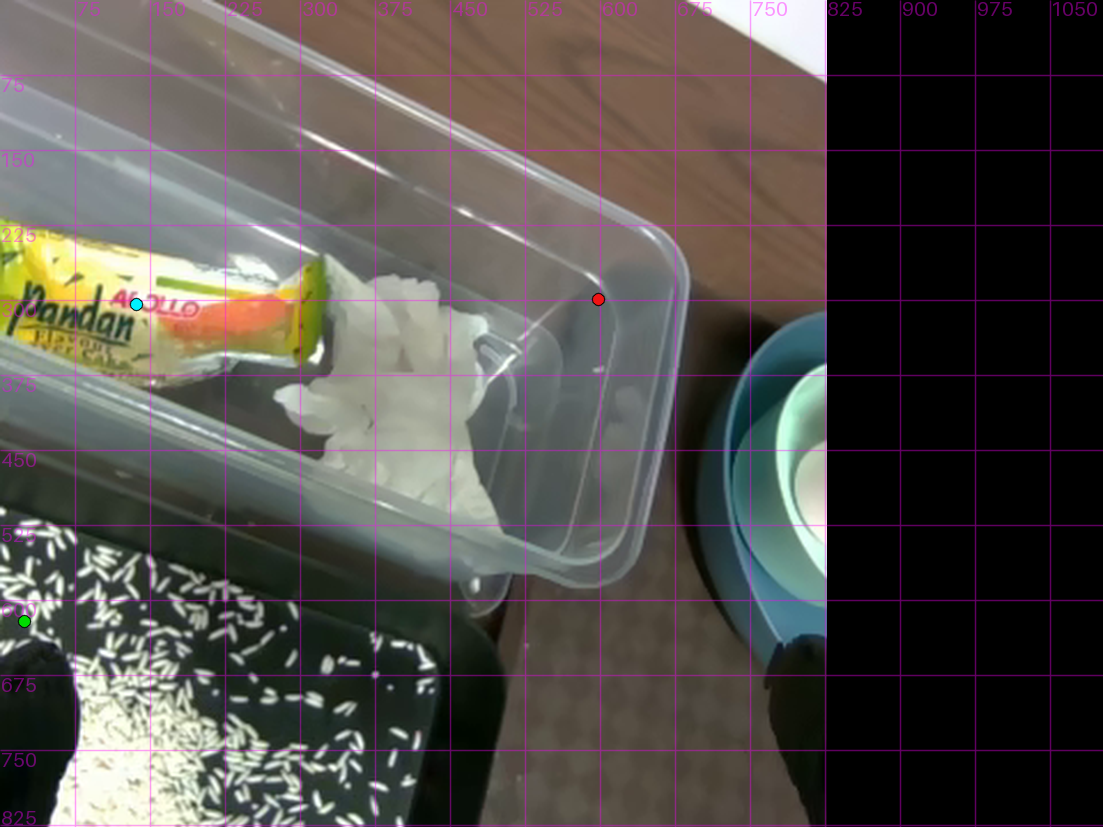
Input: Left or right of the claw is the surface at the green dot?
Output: Left!
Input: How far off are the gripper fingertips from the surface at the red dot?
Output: I estimate 0.221 metres.
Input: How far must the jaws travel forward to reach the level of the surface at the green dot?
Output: 0.125 metres along the approach axis.
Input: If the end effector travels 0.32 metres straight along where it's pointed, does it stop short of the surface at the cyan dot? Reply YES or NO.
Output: NO
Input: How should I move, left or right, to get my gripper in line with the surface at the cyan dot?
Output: Easy: left.
